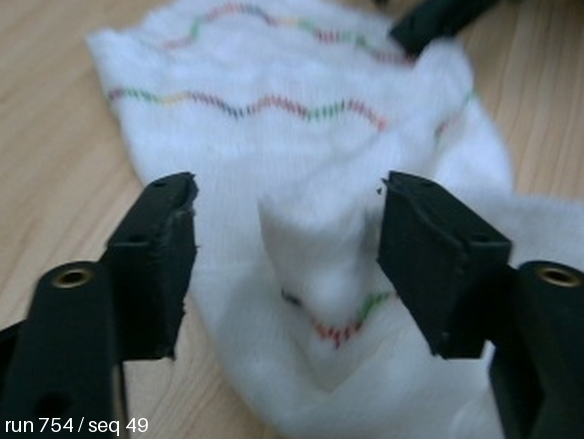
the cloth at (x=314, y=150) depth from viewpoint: 16.1 cm
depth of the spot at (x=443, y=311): 7.7 cm
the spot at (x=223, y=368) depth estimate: 12.6 cm
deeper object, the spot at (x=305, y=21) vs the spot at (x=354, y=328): The spot at (x=305, y=21)
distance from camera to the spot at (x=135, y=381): 12.5 cm
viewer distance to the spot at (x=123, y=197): 15.8 cm
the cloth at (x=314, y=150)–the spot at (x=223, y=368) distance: 8.6 cm
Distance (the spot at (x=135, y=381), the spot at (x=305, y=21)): 18.4 cm
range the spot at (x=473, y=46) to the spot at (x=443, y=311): 17.3 cm
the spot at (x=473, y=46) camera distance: 20.4 cm
